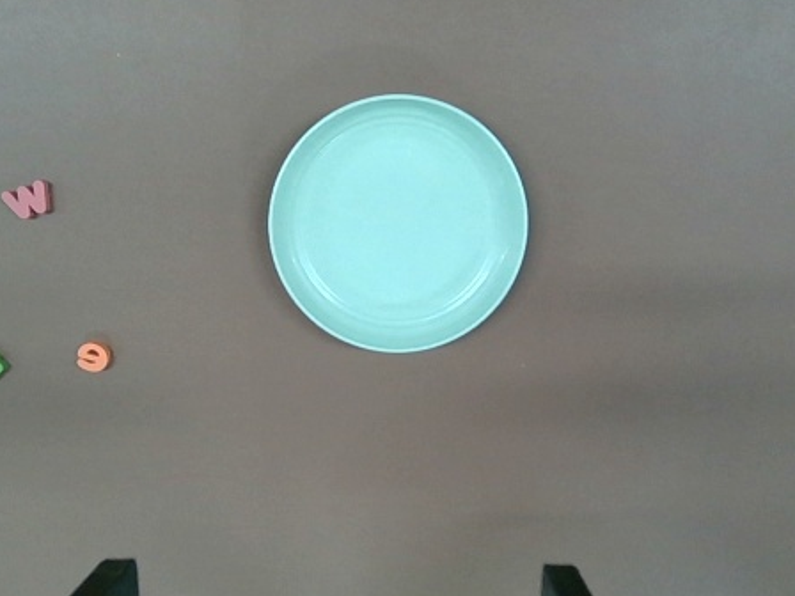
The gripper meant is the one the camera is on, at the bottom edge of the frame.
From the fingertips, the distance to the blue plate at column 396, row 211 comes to 40.9cm.
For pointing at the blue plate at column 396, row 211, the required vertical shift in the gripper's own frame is up.
